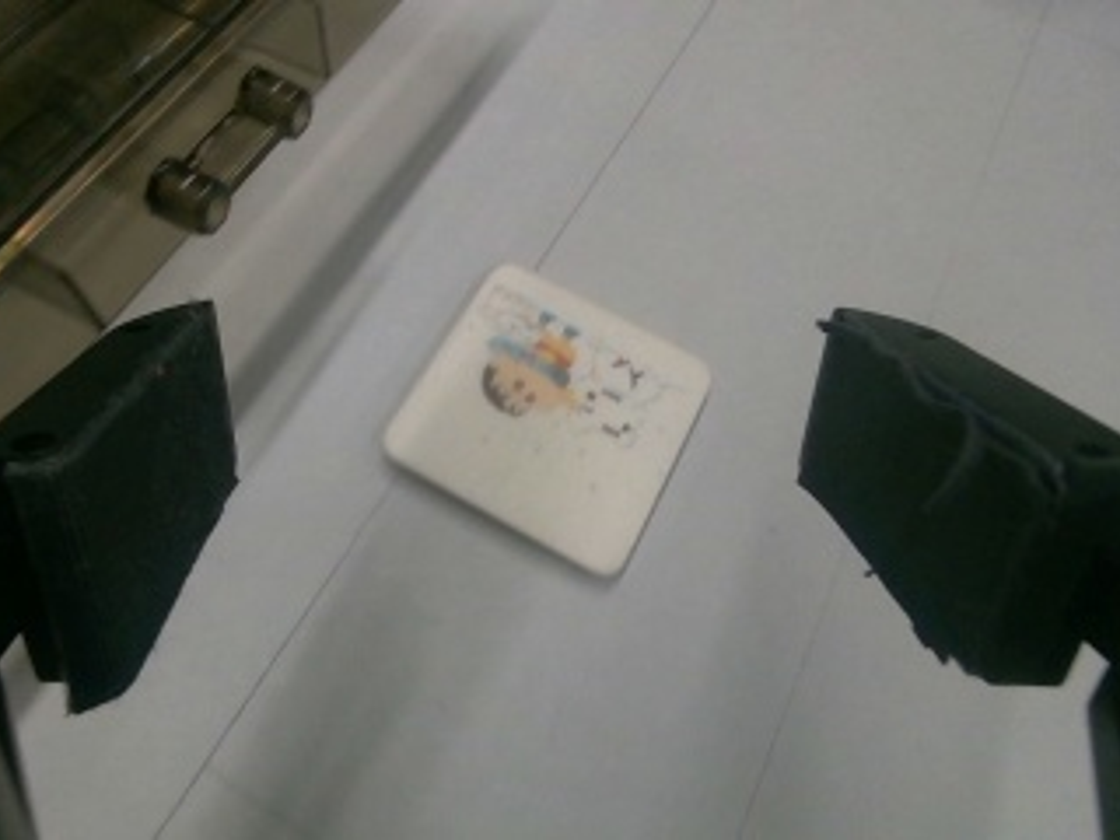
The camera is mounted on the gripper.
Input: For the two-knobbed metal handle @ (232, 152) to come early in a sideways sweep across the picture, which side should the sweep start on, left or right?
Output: Left
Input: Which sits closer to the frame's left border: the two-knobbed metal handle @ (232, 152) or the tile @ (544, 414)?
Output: The two-knobbed metal handle
